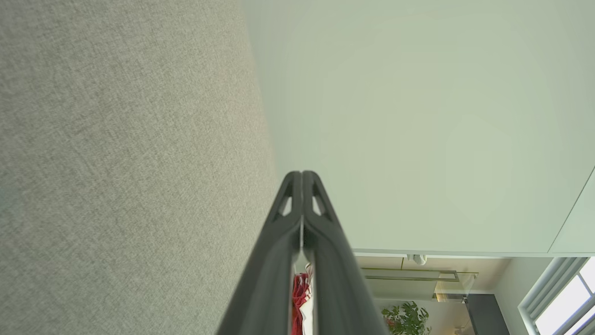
Prompt: If you measured from the camera, would the spot at <182, 52> or the spot at <304, 48> be closer? Format: JSON
Response: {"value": "spot at <182, 52>"}

Prompt: Please determine how far apart the spot at <182, 52> and the spot at <287, 52> are. [cm] Format: JSON
Response: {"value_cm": 53.3}

Prompt: How far is the spot at <237, 59> to the spot at <561, 127> (cm)? Format: JSON
Response: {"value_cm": 85.6}

Prompt: Checking: how far is the spot at <336, 63> from the spot at <202, 42> (cm)? Format: JSON
Response: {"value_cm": 51.8}

Prompt: Is the camera more than 50 cm away from the spot at <561, 127>? Format: JSON
Response: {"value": true}

